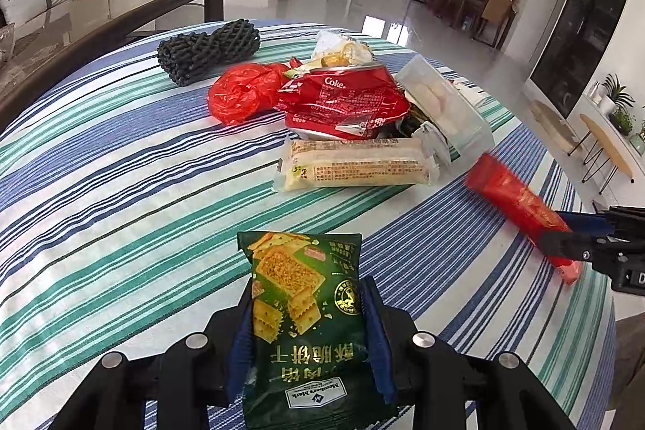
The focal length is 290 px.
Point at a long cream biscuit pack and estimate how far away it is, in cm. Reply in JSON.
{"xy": [354, 169], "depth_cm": 16.6}
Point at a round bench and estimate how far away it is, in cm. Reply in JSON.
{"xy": [88, 202], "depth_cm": 14.4}
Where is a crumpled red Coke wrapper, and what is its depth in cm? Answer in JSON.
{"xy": [345, 105], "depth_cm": 17.6}
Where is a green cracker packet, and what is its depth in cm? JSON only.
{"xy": [305, 335], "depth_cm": 9.6}
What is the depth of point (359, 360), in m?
0.093
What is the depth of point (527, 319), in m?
0.142
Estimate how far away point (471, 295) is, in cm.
14.9
